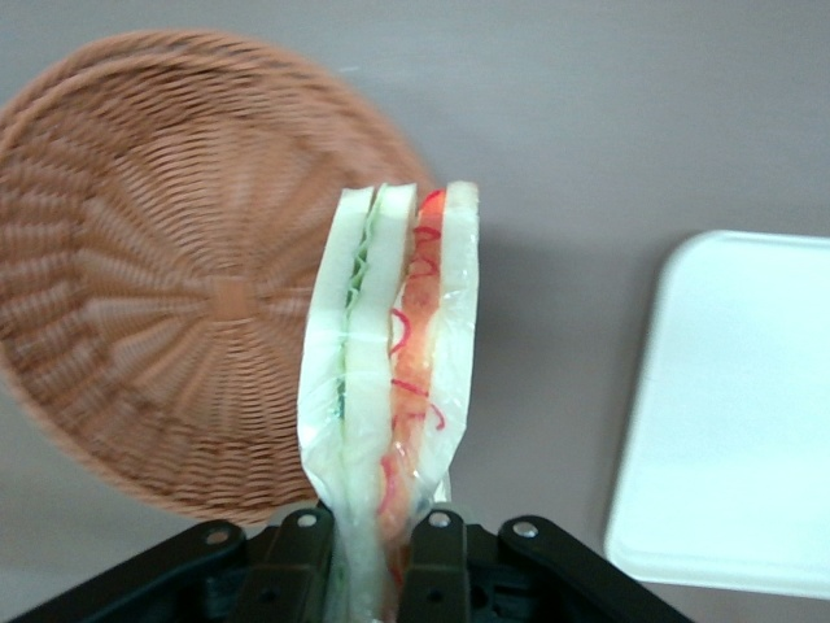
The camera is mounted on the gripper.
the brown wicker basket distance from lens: 12.3 inches
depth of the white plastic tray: 14.2 inches
